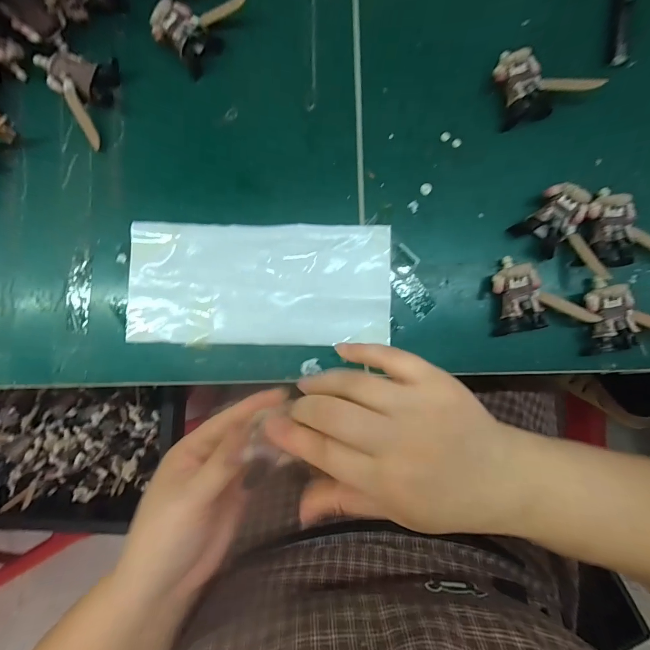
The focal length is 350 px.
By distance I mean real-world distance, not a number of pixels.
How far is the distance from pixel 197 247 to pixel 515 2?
345 millimetres

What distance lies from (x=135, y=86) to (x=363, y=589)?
428mm

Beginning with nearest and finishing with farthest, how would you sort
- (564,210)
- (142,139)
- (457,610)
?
(457,610)
(564,210)
(142,139)

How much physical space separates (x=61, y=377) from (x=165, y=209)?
0.532 ft

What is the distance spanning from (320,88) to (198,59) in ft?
0.347

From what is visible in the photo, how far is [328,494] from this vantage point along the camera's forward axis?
0.207 m

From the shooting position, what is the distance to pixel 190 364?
0.286 metres

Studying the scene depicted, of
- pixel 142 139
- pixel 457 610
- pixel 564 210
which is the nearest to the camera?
pixel 457 610

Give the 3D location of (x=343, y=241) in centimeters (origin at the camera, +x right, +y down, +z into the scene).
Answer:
(1.6, -6.9, 28.8)

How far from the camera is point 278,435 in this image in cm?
20.3

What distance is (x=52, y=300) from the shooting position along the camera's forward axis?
0.290m

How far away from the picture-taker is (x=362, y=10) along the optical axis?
0.301m

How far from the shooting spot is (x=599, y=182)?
0.287m

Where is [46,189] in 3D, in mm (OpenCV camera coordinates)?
(-236, -115, 295)

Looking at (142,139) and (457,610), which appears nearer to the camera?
(457,610)

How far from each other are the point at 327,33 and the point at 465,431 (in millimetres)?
337

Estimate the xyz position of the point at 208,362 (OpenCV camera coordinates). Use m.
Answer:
(-0.096, 0.031, 0.285)

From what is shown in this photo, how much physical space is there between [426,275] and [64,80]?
33.0cm

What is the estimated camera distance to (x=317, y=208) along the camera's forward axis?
0.290 metres

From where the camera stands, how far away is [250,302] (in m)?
0.286

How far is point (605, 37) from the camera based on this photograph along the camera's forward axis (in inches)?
11.44

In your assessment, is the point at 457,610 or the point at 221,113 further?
the point at 221,113
